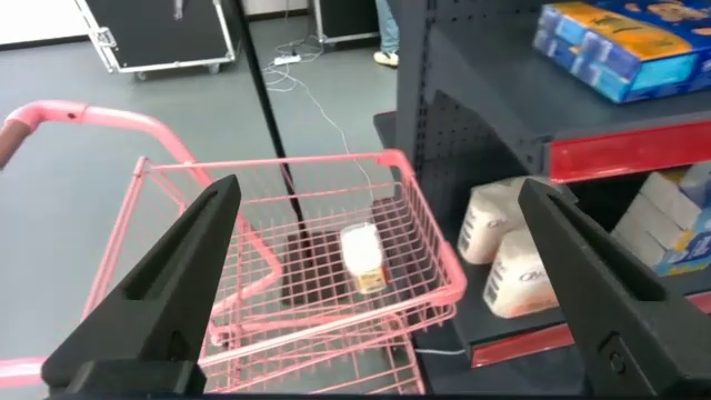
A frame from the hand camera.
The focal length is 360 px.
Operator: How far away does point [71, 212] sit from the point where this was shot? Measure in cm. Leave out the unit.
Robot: 171
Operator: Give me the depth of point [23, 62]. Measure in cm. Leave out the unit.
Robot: 287
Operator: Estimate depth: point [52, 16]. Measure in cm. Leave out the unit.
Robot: 283
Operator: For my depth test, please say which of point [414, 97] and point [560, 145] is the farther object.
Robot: point [414, 97]
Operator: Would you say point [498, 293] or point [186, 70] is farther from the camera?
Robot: point [186, 70]
